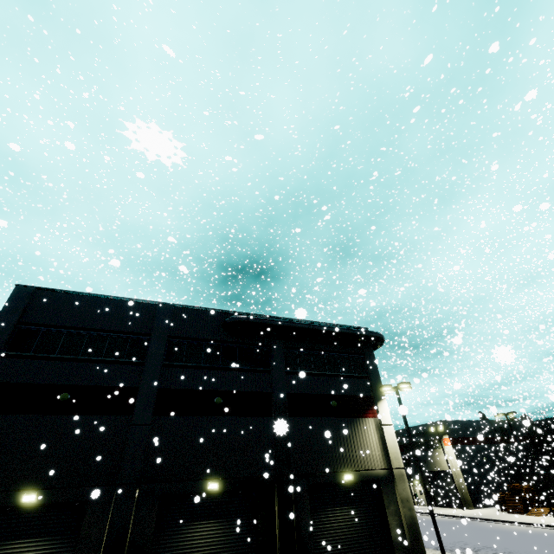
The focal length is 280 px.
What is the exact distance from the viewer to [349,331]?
854 inches

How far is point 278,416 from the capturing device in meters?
17.4

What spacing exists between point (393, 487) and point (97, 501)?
16.6m

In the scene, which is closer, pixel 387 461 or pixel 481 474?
pixel 387 461

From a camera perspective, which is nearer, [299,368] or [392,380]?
[392,380]

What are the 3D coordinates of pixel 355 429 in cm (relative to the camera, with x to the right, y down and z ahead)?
(531, 1036, 1878)

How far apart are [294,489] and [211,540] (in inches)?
188

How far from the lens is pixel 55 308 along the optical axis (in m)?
16.8

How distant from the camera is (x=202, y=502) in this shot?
14.2m

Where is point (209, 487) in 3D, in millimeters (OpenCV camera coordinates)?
(-3507, 10879, 14297)

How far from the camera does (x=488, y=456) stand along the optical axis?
4319cm

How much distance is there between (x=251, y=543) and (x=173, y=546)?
3.78 metres

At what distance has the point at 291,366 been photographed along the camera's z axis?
1995cm

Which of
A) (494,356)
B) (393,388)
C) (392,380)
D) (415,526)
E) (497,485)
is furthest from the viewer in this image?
(497,485)

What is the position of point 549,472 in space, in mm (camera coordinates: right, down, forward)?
(35443, 25413, 36062)

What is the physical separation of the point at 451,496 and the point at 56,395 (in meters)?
53.0

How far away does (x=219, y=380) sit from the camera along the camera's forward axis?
693 inches

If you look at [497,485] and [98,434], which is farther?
[497,485]

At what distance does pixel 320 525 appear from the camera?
1537cm

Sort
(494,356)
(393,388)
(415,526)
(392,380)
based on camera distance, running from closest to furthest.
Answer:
(494,356)
(392,380)
(415,526)
(393,388)

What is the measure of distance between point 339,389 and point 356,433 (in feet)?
9.33

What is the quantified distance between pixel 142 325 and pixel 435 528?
21.4 meters

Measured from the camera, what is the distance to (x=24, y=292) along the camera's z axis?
1650 cm
